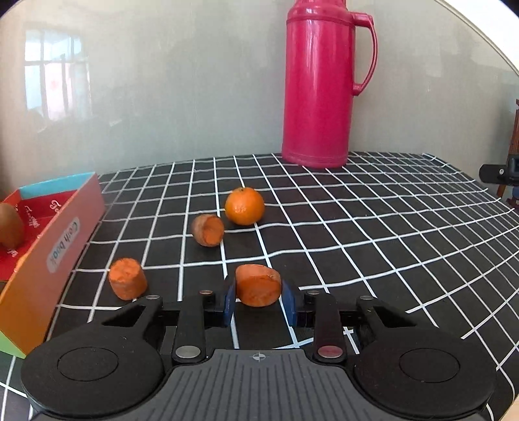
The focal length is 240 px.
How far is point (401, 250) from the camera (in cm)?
22.6
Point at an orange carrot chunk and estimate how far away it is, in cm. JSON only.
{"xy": [258, 285], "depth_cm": 13.3}
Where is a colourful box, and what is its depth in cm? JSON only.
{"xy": [62, 239], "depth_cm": 17.3}
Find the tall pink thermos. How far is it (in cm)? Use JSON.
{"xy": [319, 87], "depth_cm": 35.1}
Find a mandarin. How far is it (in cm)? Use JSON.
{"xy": [245, 205], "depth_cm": 24.5}
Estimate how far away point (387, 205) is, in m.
0.31
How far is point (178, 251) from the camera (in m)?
0.23
